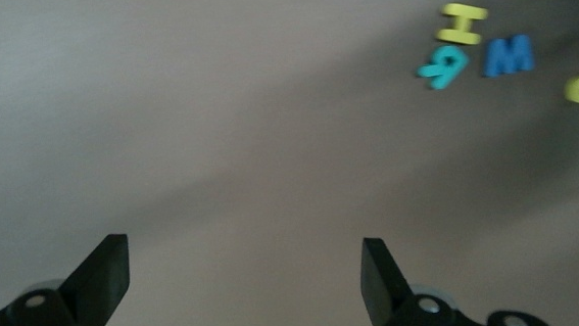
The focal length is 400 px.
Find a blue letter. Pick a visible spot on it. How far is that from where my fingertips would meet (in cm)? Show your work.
Where the fingertips would meet: at (245, 257), depth ≈ 16.4 cm
Blue letter: at (509, 56), depth ≈ 32.9 cm
Forward = object depth − fingertip depth = 32.9 − 16.4 = 16.5 cm
Right of the fingertips ≈ 21.0 cm
Down from the fingertips ≈ -10.5 cm
Straight-line distance = √(forward² + right² + down²) = √(16.5² + 21.0² + (-10.5)²) = 28.7 cm
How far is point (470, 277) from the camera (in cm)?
38.8
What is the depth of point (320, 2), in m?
0.311
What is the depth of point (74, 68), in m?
0.305
